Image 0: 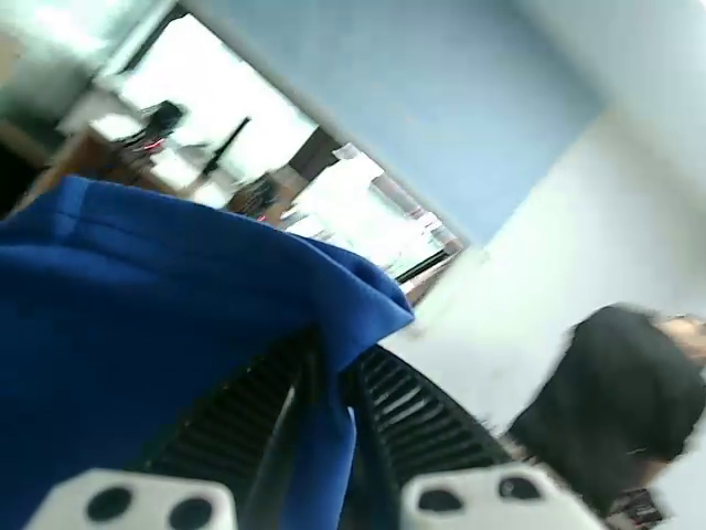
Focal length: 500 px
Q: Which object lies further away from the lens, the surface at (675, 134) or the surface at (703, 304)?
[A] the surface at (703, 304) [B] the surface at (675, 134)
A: [A]
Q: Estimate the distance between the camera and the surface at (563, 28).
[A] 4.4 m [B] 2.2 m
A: [B]
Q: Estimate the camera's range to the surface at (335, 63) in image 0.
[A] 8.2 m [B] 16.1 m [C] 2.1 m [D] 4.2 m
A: [C]
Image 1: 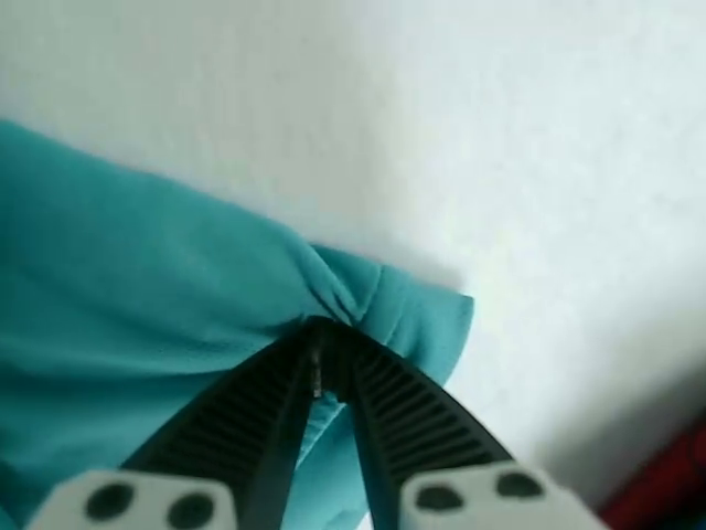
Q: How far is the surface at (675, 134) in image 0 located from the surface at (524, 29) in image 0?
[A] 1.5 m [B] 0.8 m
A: [B]
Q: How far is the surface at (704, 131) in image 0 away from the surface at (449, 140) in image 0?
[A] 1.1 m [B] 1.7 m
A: [A]
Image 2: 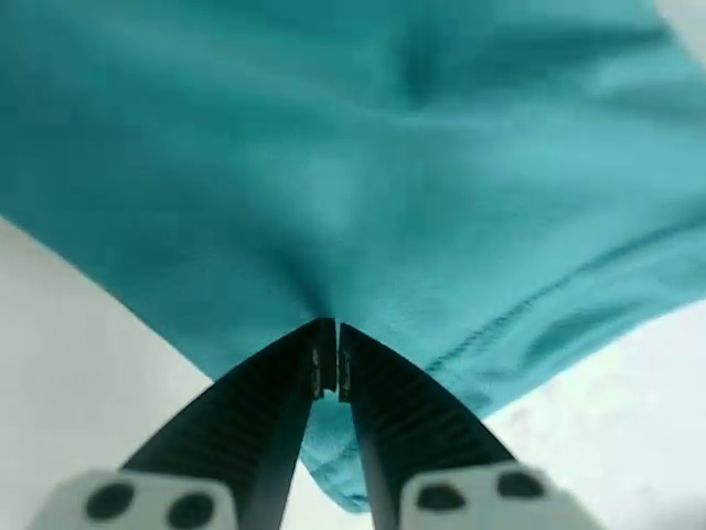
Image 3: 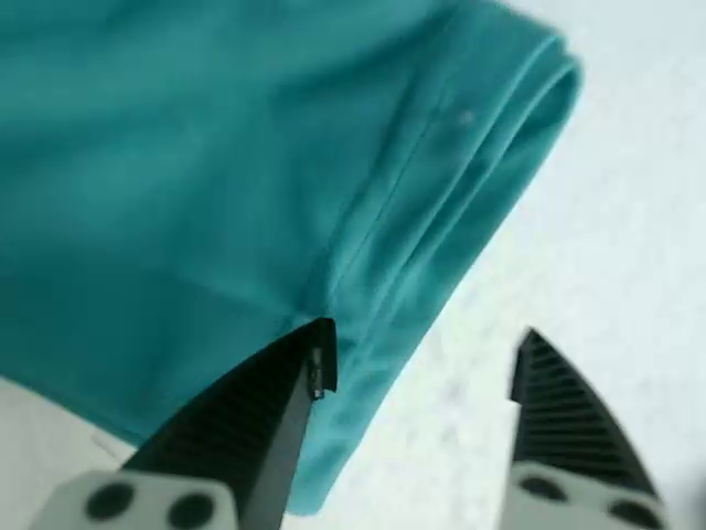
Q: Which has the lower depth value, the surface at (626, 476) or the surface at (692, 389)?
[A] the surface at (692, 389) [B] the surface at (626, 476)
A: [B]
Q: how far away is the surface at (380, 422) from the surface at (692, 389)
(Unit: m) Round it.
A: 0.1 m
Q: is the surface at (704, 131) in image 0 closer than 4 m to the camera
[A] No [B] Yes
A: [B]
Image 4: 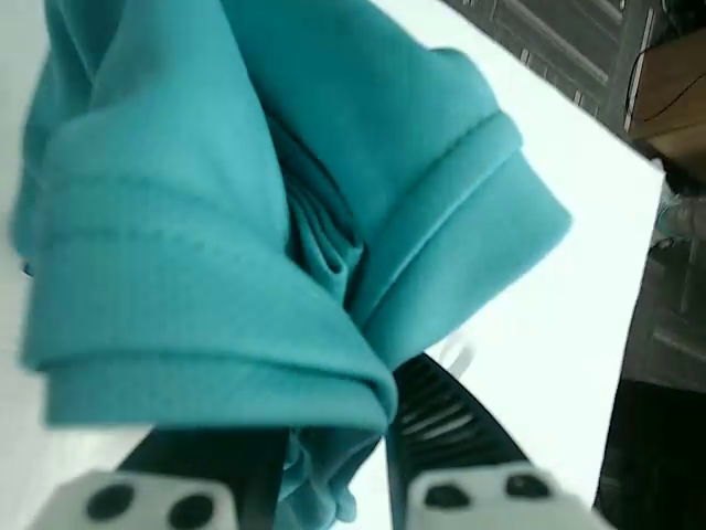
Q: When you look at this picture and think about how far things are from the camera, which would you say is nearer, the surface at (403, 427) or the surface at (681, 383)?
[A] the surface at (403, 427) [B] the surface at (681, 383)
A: [A]
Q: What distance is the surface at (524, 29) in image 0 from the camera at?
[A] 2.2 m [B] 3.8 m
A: [A]
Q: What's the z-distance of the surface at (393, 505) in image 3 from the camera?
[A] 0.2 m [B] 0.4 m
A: [A]
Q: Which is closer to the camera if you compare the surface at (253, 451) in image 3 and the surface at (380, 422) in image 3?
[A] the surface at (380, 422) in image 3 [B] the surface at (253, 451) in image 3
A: [B]
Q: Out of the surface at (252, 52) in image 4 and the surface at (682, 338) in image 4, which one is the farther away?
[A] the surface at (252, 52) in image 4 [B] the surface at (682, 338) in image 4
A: [B]
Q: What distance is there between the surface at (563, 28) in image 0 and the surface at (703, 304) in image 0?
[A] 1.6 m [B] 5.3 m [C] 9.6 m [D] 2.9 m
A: [A]
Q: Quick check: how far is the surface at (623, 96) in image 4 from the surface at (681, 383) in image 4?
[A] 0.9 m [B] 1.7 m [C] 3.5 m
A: [A]
